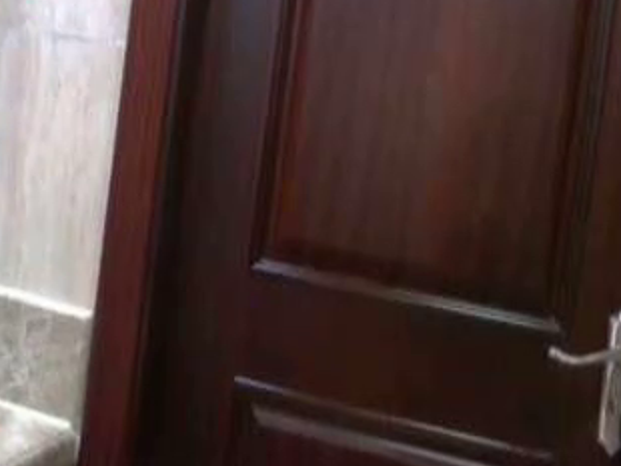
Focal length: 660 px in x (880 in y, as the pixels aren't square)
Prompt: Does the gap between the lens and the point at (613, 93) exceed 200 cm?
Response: No

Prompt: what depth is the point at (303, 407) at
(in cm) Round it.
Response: About 95 cm

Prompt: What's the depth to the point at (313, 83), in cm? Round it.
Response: About 98 cm

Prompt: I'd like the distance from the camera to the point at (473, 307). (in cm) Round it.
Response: About 96 cm

